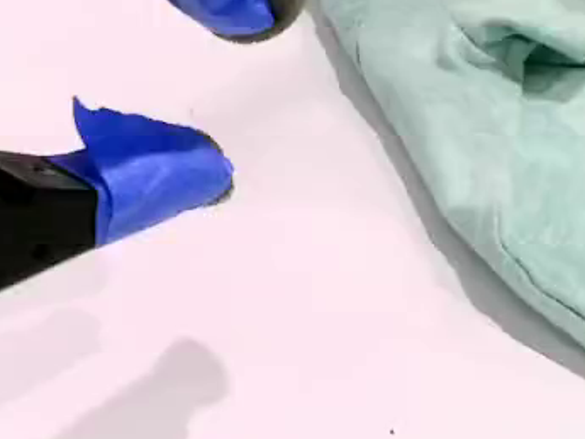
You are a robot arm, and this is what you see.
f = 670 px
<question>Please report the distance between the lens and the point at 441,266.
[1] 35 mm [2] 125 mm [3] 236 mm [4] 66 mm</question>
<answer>3</answer>
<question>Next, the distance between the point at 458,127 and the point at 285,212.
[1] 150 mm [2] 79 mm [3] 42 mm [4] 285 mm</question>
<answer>2</answer>
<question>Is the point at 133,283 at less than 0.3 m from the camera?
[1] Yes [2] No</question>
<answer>1</answer>
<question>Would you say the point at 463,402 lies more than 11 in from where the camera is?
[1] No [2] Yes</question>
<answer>1</answer>
